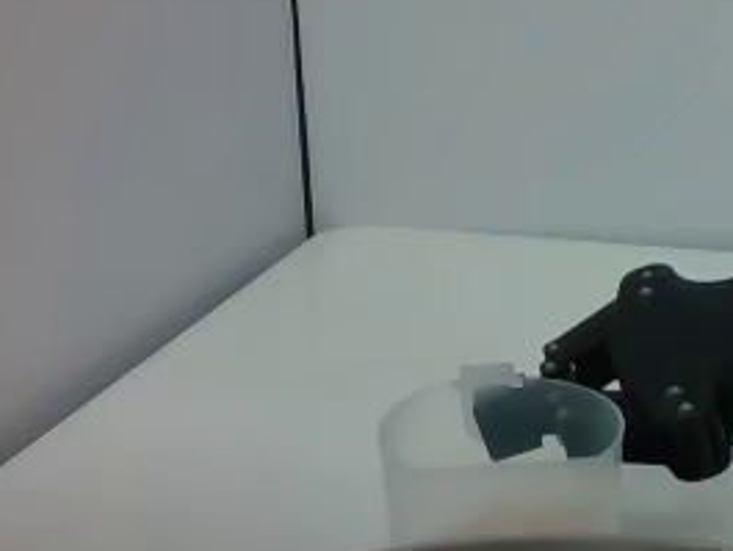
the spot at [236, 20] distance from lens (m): 0.813
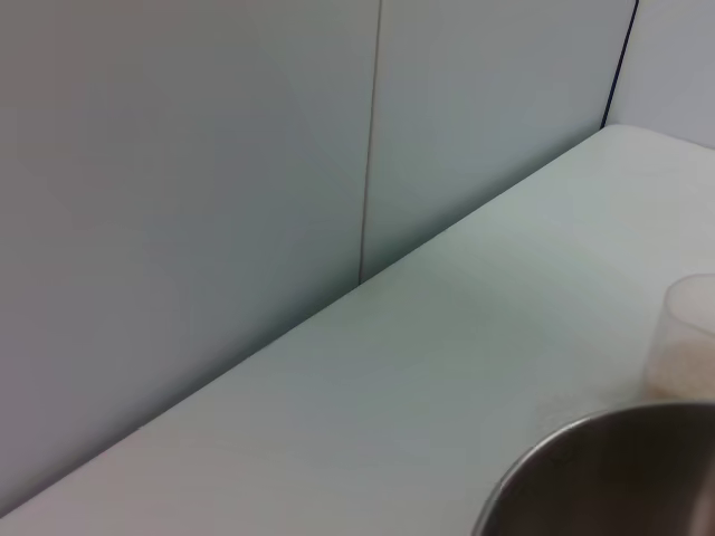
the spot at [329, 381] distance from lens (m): 0.406
